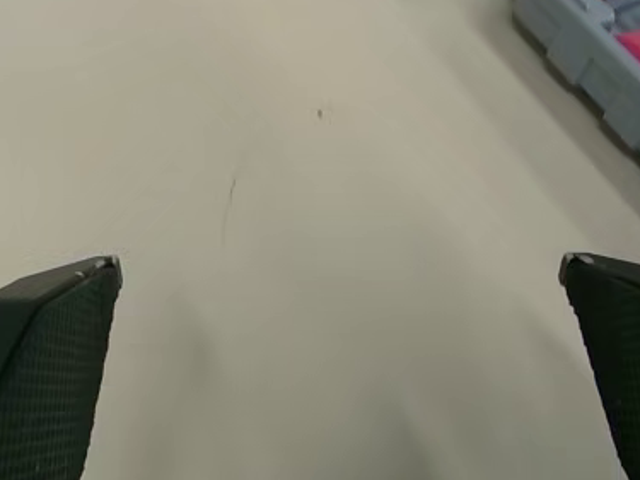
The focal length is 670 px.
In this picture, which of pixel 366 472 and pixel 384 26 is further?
pixel 384 26

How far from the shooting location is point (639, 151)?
17.9cm

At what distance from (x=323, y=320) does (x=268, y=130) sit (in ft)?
0.168

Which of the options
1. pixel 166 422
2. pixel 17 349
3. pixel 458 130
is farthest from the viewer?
pixel 458 130

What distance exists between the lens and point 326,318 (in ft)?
0.456

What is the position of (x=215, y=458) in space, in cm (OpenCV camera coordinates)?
(-1.9, 4.0, 12.0)

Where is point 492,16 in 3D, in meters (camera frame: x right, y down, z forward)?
(0.051, -0.066, 0.195)

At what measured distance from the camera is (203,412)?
123 millimetres

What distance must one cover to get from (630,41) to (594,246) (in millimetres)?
63

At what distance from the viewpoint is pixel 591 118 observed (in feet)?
0.593

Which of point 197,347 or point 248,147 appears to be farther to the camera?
point 248,147

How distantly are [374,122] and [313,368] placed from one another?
6.8cm

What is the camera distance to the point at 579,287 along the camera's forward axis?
10.0 cm

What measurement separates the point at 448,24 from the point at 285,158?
0.232ft

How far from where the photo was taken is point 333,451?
12.5 centimetres

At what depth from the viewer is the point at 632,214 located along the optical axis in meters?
0.164

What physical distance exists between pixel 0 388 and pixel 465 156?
130 mm

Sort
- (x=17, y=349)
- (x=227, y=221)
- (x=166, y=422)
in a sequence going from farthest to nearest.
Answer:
(x=227, y=221)
(x=166, y=422)
(x=17, y=349)

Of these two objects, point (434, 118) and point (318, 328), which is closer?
point (318, 328)

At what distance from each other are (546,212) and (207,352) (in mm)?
88

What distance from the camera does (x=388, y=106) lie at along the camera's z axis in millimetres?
172

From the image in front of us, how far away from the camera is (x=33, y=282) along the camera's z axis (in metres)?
0.082

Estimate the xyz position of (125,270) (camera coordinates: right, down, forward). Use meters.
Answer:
(-0.040, 0.006, 0.135)
